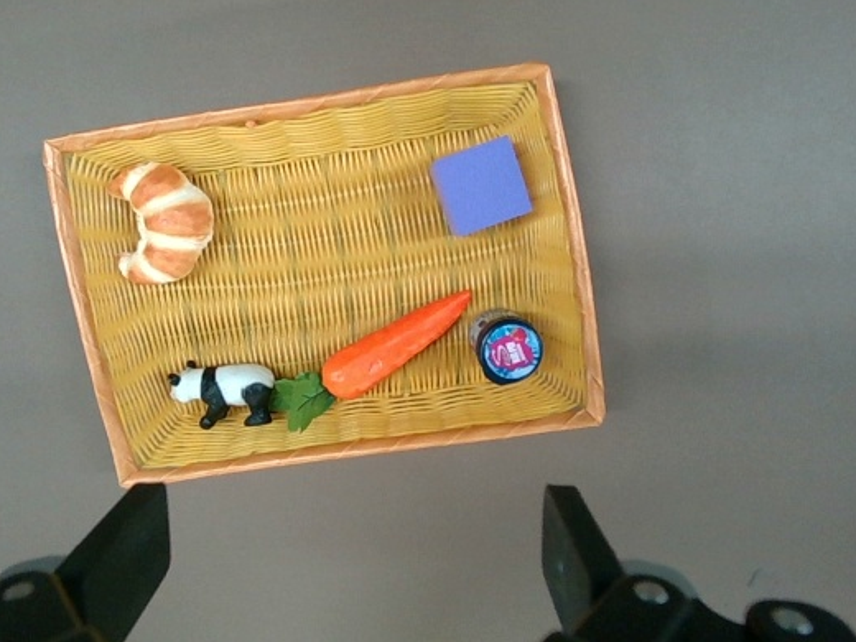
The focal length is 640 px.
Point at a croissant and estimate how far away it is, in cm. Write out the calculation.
Location: (176, 218)
Opposite edges: (156, 163), (171, 281)
Size in pixels = √((171 − 156)² + (281 − 163)²) = 119 px
Physical size ≈ 9.5 cm
Depth = focal length × physical size ÷ size in pixels = 640 × 9.5 ÷ 119 = 51.1 cm
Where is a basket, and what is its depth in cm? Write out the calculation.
Location: (333, 242)
Opposite edges: (78, 320), (584, 239)
Size in pixels = √((584 − 78)² + (320 − 239)²) = 512 px
Physical size ≈ 39.6 cm
Depth = focal length × physical size ÷ size in pixels = 640 × 39.6 ÷ 512 = 49.5 cm
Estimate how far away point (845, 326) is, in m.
0.552
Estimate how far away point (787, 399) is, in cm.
55.9
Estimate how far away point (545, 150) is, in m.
0.491
